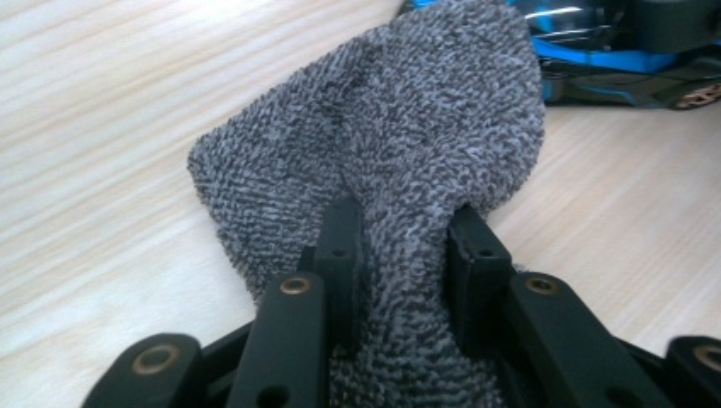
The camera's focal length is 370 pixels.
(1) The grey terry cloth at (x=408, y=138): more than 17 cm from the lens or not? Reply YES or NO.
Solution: NO.
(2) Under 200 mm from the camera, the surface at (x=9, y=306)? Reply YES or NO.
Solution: YES.
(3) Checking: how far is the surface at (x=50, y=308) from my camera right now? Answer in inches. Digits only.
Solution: 4.2
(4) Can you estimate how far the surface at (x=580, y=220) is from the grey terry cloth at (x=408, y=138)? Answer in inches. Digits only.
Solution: 3.5
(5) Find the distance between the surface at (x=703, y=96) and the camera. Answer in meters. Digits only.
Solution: 0.148
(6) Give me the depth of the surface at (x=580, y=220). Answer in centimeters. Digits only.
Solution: 13.7
